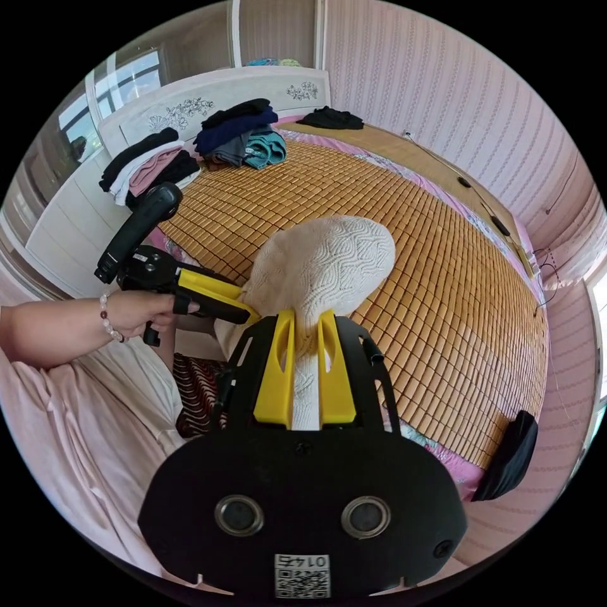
Input: How far does point x=457, y=250 sit from point x=258, y=153? In m, please.
Output: 0.919 meters.
Input: How far does point x=234, y=232 sit from point x=463, y=299? In m, please.
Output: 0.720 meters.
Input: How far does point x=399, y=275 sit from point x=242, y=167? In m, please.
Output: 0.811 meters.
